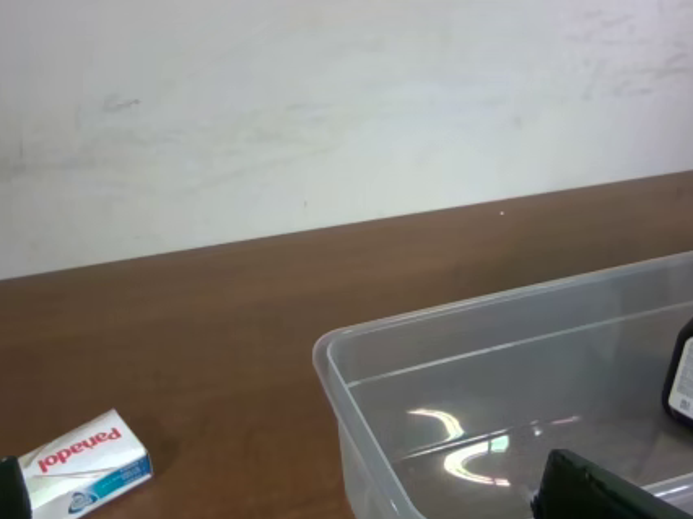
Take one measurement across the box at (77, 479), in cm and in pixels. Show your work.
Physical span ≈ 4.7 cm
Opposite edges: (55, 439), (94, 508)
Span in the image = sqrt((94 - 55)^2 + (508 - 439)^2) = 79 px
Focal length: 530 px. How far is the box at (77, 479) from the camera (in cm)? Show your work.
Depth = focal length * physical span / span in the image = 530 * 4.7 / 79 = 31.5 cm
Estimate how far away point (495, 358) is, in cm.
29.6
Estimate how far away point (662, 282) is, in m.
0.301
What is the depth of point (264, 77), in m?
0.550
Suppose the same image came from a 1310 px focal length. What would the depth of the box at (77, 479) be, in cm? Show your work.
Depth = focal length * physical span / span in the image = 1310 * 4.7 / 79 = 77.9 cm
